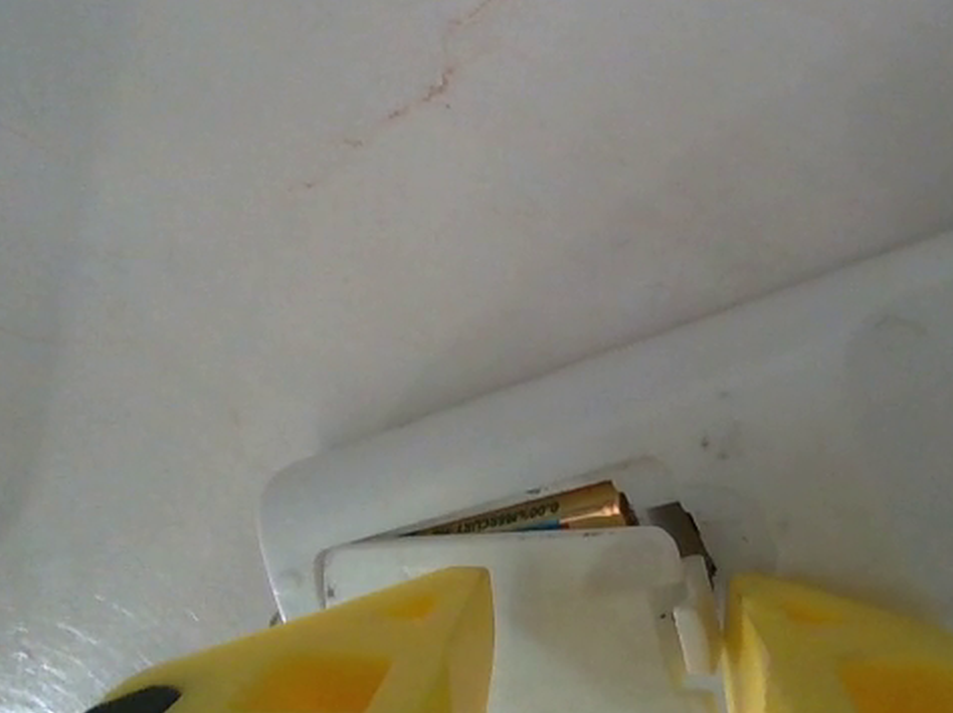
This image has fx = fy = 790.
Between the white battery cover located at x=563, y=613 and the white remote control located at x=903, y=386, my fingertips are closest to the white battery cover.
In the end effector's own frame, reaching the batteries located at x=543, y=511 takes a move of 0.008 m to the left, 0.005 m up and 0.011 m forward.
